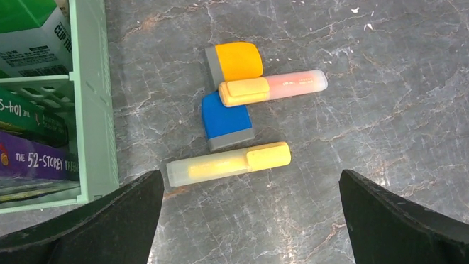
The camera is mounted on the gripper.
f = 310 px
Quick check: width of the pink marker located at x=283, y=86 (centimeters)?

2.2 cm

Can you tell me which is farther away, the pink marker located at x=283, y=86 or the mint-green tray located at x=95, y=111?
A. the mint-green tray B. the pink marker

B. the pink marker

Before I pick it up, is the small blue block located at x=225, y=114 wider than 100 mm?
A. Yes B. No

B. No

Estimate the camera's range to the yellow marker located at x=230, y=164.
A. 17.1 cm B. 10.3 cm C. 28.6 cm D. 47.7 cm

C. 28.6 cm

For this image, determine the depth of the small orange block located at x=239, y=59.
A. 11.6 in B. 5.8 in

A. 11.6 in

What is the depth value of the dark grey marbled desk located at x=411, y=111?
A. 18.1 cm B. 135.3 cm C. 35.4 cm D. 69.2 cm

C. 35.4 cm

